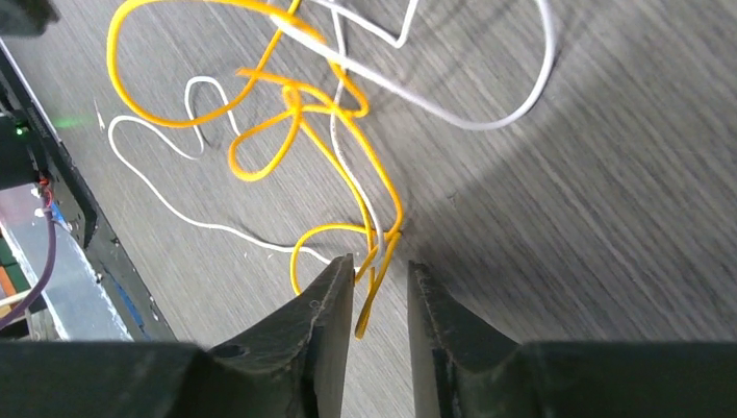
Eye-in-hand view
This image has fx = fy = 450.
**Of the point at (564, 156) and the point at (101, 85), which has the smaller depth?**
point at (564, 156)

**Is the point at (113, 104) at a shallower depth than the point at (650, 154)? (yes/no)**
no

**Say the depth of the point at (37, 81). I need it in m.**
0.383

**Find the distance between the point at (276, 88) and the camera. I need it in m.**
0.172

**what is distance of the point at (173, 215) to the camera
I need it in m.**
0.280

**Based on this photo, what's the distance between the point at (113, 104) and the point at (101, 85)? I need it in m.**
0.016

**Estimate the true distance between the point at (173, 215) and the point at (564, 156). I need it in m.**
0.242

